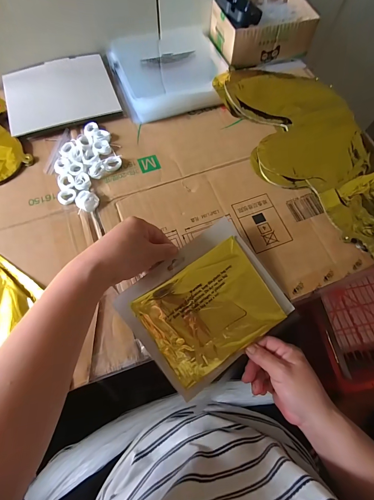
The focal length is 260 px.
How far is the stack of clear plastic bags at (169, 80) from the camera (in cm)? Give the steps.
Opposite edges: (116, 87), (224, 59)
Physical size ≈ 22.8 cm
Apparent size = sqrt((224 - 116)^2 + (87 - 59)^2) = 112 px
Distance from the camera = focal length * physical size / apparent size = 260 * 22.8 / 112 = 52.9 cm
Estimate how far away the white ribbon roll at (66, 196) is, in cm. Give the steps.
Opposite edges: (57, 196), (76, 196)
Physical size ≈ 3.0 cm
Apparent size = 76 - 57 = 19 px
Distance from the camera = focal length * physical size / apparent size = 260 * 3.0 / 19 = 41.1 cm
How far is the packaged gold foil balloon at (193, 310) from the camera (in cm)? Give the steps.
Opposite edges: (149, 355), (265, 268)
Physical size ≈ 19.4 cm
Apparent size = sqrt((265 - 149)^2 + (355 - 268)^2) = 145 px
Distance from the camera = focal length * physical size / apparent size = 260 * 19.4 / 145 = 34.8 cm
